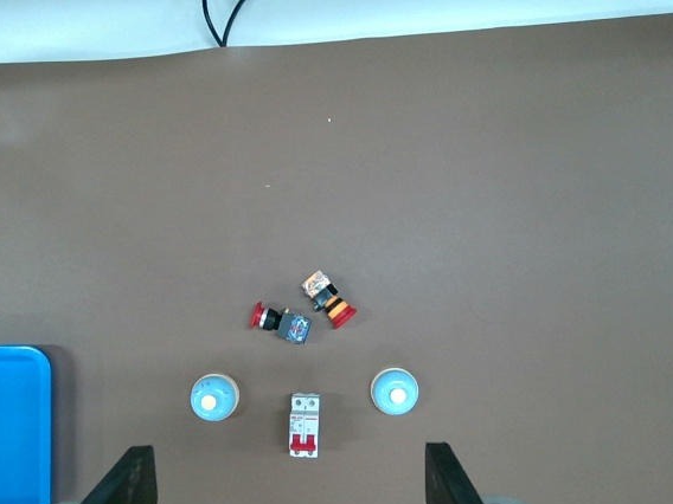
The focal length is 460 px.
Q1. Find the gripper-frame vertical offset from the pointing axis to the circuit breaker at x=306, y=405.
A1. Down 14.3 cm.

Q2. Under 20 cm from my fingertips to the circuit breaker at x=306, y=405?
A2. No.

